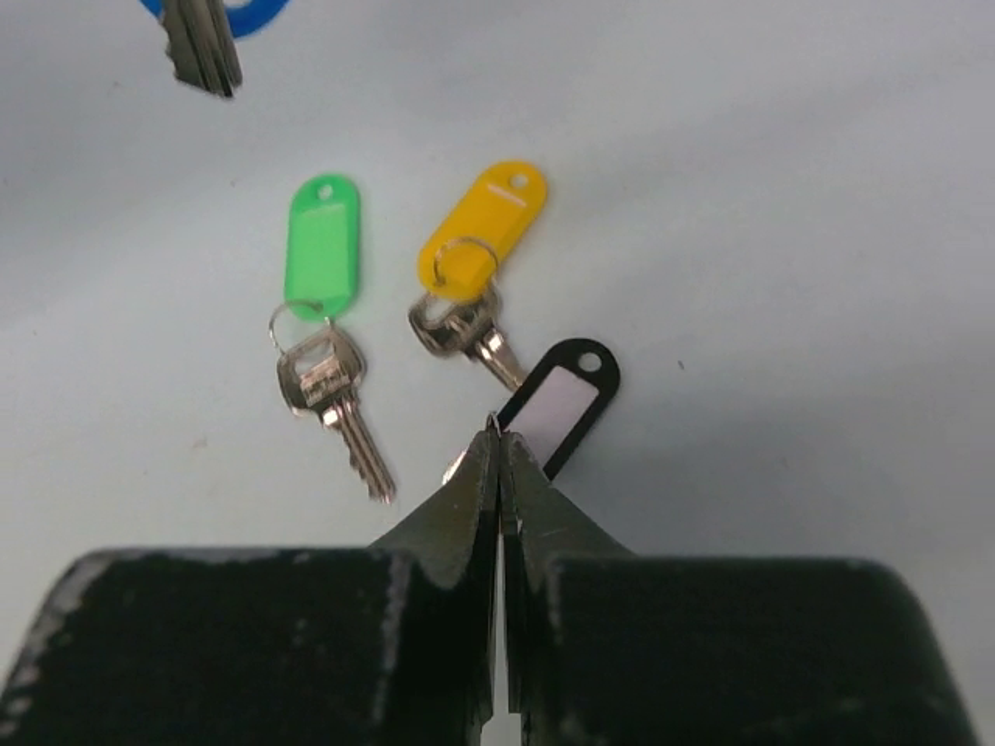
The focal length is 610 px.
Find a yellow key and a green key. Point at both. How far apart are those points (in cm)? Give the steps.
Yellow key: pixel (474, 240), depth ≈ 16.8 cm
Green key: pixel (322, 237), depth ≈ 17.8 cm
Offset in the image plane ≈ 4.5 cm
Depth offset = 17.8 - 16.8 = 1.0 cm
Total distance = √(offset in the image plane² + depth offset²) = √(4.5² + 1.0²) = 4.6 cm
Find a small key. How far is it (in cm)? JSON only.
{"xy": [319, 387], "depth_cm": 17.2}
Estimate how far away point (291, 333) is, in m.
0.179
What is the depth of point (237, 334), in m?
0.182
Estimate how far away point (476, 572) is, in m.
0.070
